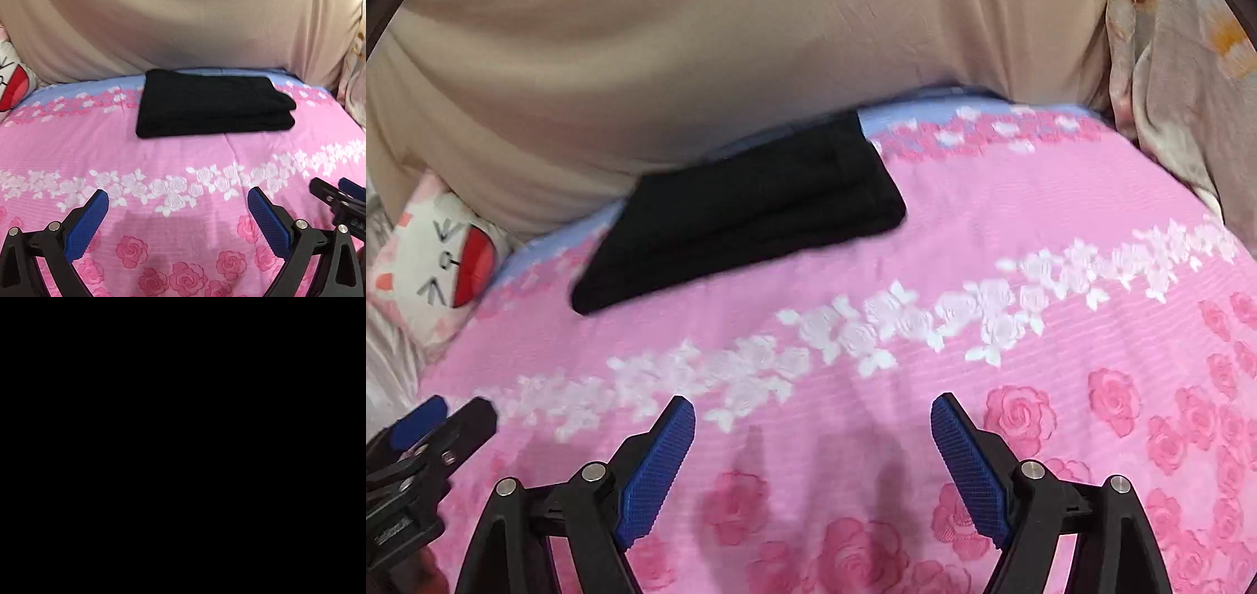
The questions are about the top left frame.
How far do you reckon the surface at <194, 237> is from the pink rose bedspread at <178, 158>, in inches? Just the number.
5.1

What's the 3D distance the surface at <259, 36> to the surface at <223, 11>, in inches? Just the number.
5.8

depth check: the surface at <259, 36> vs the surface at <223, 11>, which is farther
surface at <259, 36>

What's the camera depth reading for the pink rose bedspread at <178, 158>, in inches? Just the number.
10.9

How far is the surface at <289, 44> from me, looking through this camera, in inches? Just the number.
17.2

